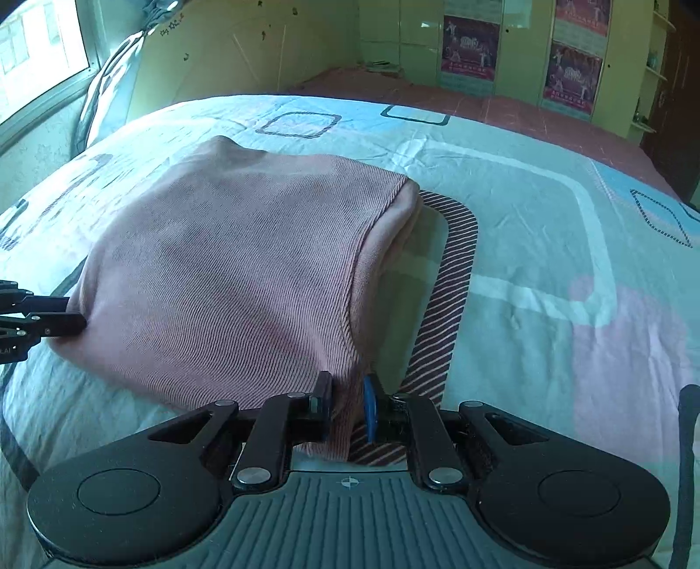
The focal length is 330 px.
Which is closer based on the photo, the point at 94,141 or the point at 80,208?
the point at 80,208

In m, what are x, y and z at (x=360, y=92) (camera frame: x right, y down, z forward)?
(0.051, -1.026, 1.362)

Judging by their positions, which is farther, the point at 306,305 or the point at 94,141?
the point at 94,141

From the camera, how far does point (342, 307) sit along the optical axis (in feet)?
0.56

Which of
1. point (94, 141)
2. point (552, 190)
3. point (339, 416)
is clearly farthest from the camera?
point (94, 141)

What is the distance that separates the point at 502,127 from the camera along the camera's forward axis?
1.04 meters

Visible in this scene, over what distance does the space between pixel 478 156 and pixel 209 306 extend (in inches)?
14.11

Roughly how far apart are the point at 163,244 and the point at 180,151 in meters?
0.29

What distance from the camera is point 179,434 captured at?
7.1 cm

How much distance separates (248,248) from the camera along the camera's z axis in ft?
0.71

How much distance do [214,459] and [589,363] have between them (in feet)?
0.76

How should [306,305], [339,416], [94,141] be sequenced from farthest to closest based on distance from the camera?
[94,141]
[306,305]
[339,416]

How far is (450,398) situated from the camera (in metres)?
0.17

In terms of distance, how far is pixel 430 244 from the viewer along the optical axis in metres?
0.26

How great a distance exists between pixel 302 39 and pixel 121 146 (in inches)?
53.24

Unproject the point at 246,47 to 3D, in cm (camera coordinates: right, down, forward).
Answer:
(-42.0, -103.2, 97.4)

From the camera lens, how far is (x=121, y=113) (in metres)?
0.65

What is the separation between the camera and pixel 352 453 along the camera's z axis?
15.7 cm

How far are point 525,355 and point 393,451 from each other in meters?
0.11

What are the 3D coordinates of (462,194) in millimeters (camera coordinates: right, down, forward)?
(115, -111, 307)

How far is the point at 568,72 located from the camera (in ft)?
4.67

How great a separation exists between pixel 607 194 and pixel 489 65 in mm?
2098

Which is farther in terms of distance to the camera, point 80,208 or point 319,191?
point 80,208
